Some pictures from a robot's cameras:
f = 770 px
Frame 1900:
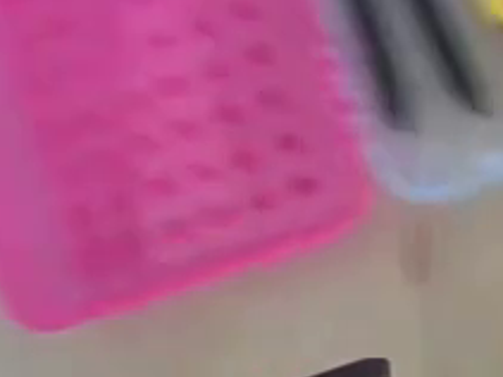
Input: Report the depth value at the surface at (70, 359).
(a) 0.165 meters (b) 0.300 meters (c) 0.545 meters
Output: b
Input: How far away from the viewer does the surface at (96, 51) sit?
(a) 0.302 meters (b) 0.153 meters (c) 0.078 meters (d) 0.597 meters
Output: a
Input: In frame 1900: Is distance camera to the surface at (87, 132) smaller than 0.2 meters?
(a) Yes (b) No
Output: b
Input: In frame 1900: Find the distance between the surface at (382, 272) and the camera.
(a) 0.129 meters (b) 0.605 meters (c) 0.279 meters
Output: c
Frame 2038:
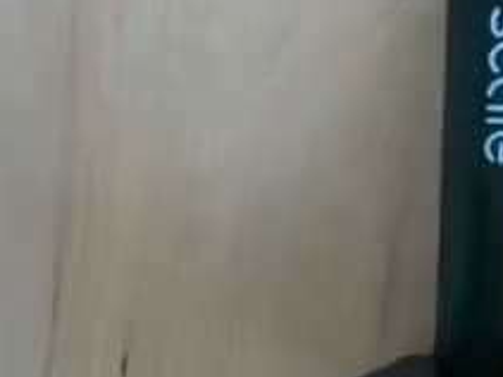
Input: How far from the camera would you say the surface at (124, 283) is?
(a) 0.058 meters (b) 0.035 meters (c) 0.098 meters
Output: c
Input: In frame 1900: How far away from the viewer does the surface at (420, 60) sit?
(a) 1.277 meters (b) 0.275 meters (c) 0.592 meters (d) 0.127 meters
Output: b
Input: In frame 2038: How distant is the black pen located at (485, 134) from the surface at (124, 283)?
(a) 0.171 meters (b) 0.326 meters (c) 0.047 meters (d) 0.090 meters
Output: c
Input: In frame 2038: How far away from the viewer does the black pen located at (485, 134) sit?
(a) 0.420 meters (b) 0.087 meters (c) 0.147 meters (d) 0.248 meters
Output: b
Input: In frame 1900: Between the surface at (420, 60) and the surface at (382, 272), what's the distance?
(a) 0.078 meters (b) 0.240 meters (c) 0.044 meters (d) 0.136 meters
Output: a
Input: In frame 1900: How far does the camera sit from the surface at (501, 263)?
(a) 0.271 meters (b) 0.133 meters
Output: a
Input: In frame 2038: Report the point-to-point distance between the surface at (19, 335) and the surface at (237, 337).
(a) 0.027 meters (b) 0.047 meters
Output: a
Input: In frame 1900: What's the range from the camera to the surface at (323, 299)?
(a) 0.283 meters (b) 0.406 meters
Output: a
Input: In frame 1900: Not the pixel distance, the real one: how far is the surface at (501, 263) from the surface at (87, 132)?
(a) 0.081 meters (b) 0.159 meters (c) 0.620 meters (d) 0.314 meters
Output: b
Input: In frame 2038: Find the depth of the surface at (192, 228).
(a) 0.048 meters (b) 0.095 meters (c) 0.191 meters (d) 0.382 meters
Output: b
